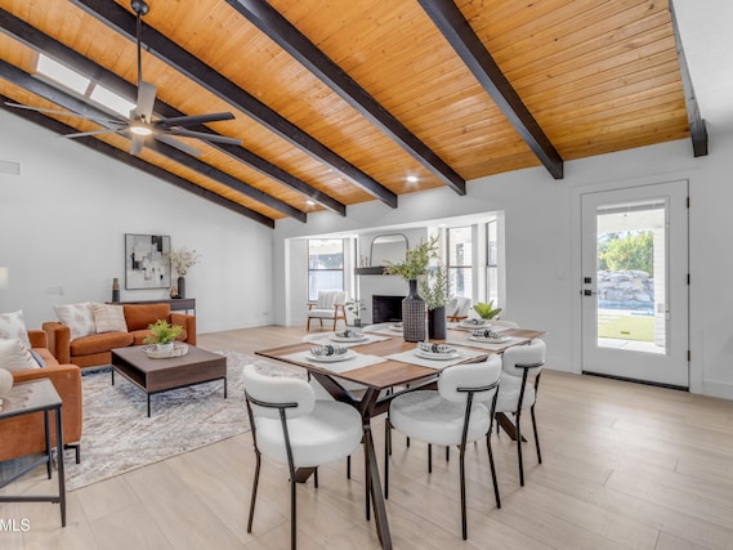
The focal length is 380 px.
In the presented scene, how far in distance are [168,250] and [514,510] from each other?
22.6ft

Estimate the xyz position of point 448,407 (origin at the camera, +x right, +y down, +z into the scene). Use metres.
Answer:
(0.45, 0.73, 2.11)

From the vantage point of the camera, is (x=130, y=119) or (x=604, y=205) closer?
(x=130, y=119)

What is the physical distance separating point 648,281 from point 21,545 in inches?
207

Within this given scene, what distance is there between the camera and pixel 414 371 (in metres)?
1.82

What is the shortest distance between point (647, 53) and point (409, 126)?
2138mm

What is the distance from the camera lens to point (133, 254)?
6531 millimetres

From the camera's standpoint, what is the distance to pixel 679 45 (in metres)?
2.52

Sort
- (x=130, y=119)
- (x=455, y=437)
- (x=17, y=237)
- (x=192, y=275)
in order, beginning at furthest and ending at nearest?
(x=192, y=275)
(x=17, y=237)
(x=130, y=119)
(x=455, y=437)

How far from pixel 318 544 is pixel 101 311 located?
4.68 metres

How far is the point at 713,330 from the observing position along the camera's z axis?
3.76 meters

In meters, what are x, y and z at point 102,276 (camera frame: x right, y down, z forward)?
(-4.45, 0.02, 6.21)

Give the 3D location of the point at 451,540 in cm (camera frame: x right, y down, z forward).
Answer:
(38, 121, 176)

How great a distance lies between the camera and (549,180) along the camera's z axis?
4695 millimetres

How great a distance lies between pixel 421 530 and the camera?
71.7 inches

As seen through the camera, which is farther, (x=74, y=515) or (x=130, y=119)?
(x=130, y=119)

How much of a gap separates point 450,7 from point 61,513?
12.5 ft

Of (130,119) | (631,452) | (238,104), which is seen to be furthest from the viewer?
(238,104)

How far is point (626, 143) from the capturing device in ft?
13.4

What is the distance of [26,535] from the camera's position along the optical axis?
1.73 metres

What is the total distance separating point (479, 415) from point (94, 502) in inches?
83.0

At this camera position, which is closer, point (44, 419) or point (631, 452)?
point (44, 419)

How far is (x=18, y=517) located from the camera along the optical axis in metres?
1.85
